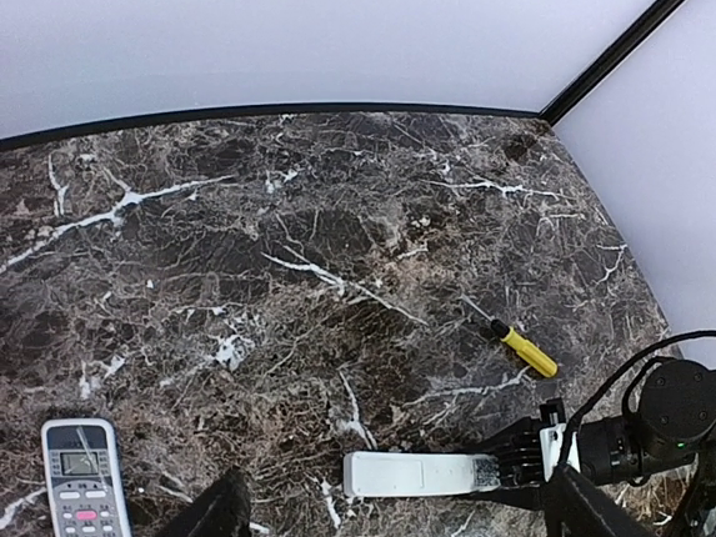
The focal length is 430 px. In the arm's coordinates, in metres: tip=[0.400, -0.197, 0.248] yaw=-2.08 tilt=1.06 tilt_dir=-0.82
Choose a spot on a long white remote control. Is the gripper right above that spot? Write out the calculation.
Long white remote control: at (81, 463)
Spot straight below the gripper: (243, 495)
Offset right in the image ≈ -0.117 m
Offset up in the image ≈ 0.000 m
Image right, in the arm's axes = (cos(yaw), sin(yaw)) = (cos(-2.08), sin(-2.08)) = (-0.487, -0.873)
Image up, in the arm's axes = (-sin(yaw), cos(yaw)) = (0.873, -0.487)
Move = offset right · image right + offset up · image up = -0.117 · (-0.487, -0.873) + 0.000 · (0.873, -0.487) = (0.057, 0.102) m
Goal = tip + move = (0.400, -0.197) + (0.057, 0.102) = (0.457, -0.095) m
Distance to move = √(0.057² + 0.102²) = 0.117 m
Lined up (within 0.02 m)? 0.117 ≥ 0.02, so no
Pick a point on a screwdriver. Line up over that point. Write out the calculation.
Screwdriver: at (522, 346)
Spot straight below the gripper: (243, 495)
Offset right in the image ≈ 0.272 m
Offset up in the image ≈ 0.160 m
Image right, in the arm's axes = (cos(yaw), sin(yaw)) = (cos(-2.08), sin(-2.08)) = (-0.487, -0.873)
Image up, in the arm's axes = (-sin(yaw), cos(yaw)) = (0.873, -0.487)
Move = offset right · image right + offset up · image up = 0.272 · (-0.487, -0.873) + 0.160 · (0.873, -0.487) = (0.007, -0.315) m
Goal = tip + move = (0.400, -0.197) + (0.007, -0.315) = (0.407, -0.512) m
Distance to move = √(0.007² + (-0.315)²) = 0.315 m
Lined up already (within 0.02 m)? 0.315 ≥ 0.02, so no
